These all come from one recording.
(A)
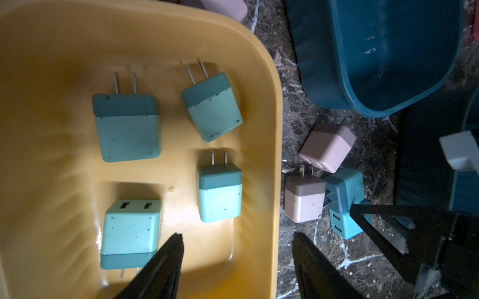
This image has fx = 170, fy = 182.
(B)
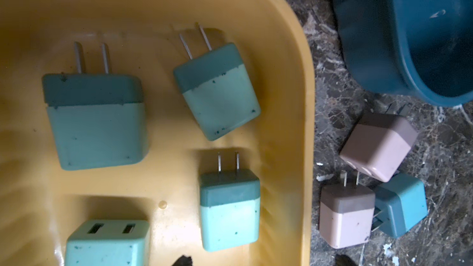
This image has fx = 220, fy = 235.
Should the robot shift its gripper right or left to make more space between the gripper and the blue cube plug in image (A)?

Right.

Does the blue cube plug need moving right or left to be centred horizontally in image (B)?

Left.

